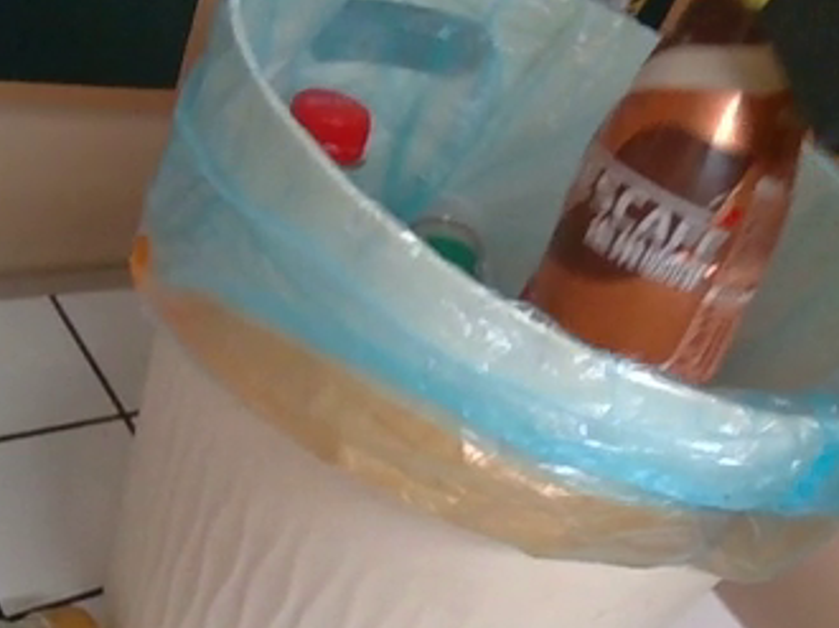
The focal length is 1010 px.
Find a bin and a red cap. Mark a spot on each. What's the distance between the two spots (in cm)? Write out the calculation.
Bin: pixel (413, 517), depth ≈ 26.6 cm
Red cap: pixel (341, 123), depth ≈ 36.4 cm
Gap across the image ≈ 13.9 cm
Depth gap = 36.4 − 26.6 = 9.8 cm
Total distance = √(gap across the image² + depth gap²) = √(13.9² + 9.8²) = 17.0 cm
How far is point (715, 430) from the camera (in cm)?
25.2
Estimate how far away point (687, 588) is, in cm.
32.5
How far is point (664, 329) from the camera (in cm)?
26.8
